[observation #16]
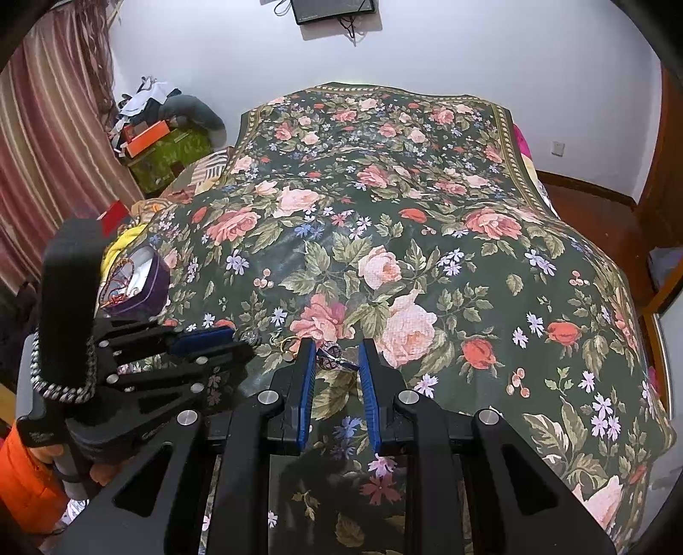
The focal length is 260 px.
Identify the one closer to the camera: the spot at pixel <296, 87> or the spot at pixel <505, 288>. The spot at pixel <505, 288>
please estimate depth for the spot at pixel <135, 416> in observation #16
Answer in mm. ~87mm
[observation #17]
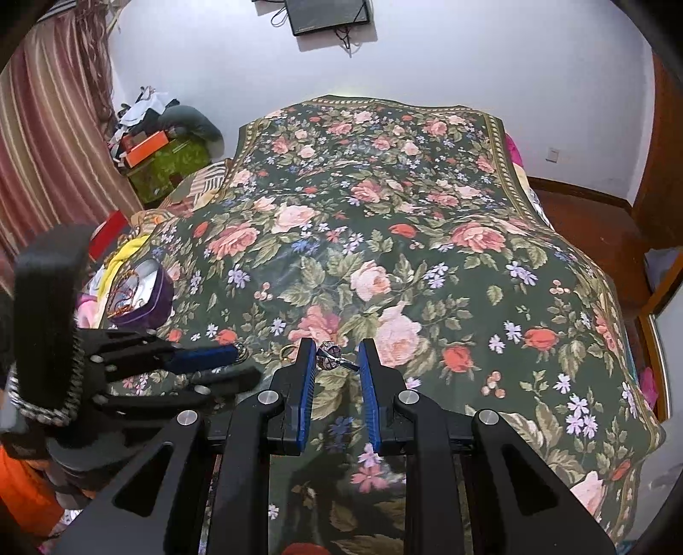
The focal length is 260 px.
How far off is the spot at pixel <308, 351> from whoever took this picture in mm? ~108mm
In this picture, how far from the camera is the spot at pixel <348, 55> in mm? ~982mm
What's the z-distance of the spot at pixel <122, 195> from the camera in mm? ~1309mm
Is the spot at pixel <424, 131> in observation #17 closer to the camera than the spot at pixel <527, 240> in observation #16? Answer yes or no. No
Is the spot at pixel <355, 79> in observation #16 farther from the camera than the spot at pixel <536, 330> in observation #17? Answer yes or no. Yes
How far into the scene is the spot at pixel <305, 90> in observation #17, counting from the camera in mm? ~1185mm
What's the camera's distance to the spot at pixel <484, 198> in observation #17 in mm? ~439mm
